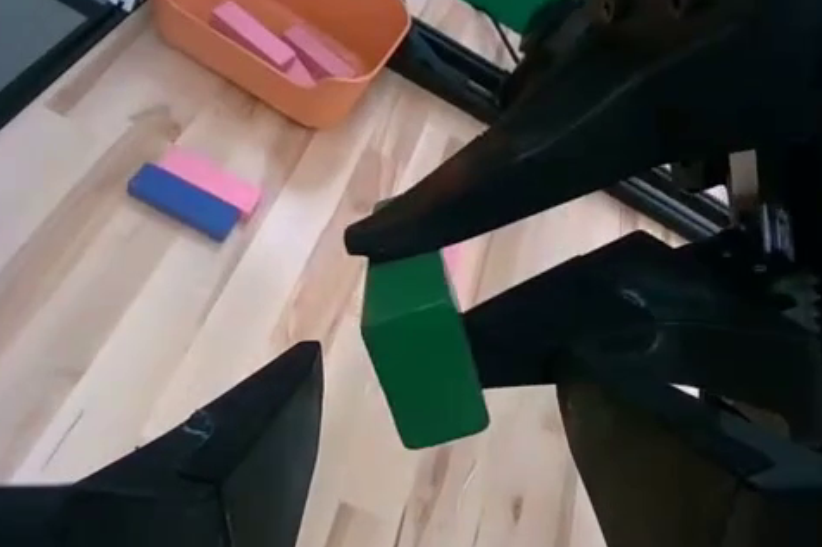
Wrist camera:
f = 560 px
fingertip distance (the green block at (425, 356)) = 26 mm.
